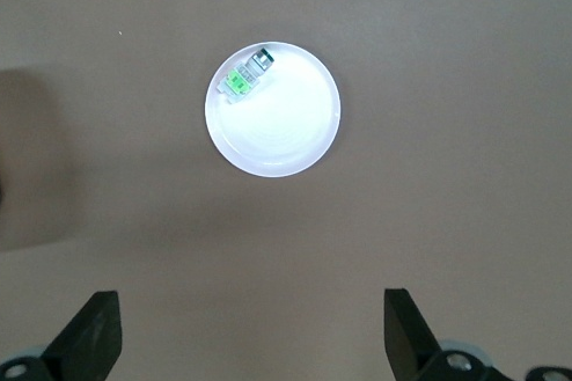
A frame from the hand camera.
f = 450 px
I'm about to grab the plate at <277, 131>. How wide is it?
[A] 0.185 m [B] 0.109 m
Answer: [A]
